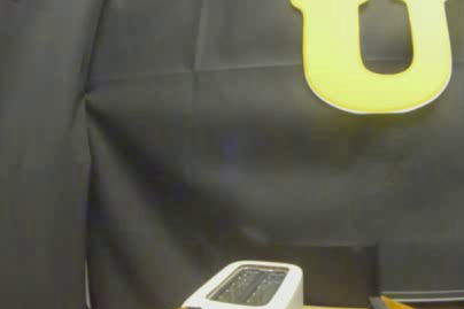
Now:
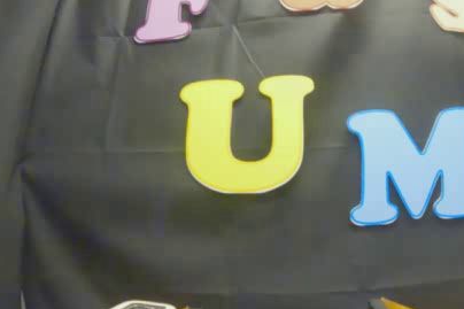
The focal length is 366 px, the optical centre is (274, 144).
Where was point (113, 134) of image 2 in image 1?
[205, 52]
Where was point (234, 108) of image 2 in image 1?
[361, 14]
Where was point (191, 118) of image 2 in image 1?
[307, 27]
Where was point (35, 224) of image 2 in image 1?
[104, 168]
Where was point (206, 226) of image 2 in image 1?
[333, 160]
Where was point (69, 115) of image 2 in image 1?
[147, 33]
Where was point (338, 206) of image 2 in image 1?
out of view
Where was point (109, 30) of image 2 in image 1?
out of view
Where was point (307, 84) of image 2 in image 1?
out of view
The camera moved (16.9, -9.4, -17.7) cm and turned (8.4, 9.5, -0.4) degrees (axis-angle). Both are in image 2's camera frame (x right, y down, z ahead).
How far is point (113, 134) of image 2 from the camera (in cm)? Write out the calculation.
Match in image 1: (205, 52)
Lens distortion: too large to triangulate
Depth by eye ~ 97.2 cm
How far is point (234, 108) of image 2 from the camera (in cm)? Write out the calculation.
Match in image 1: (361, 14)
Lens distortion: too large to triangulate
Depth by eye ~ 97.6 cm
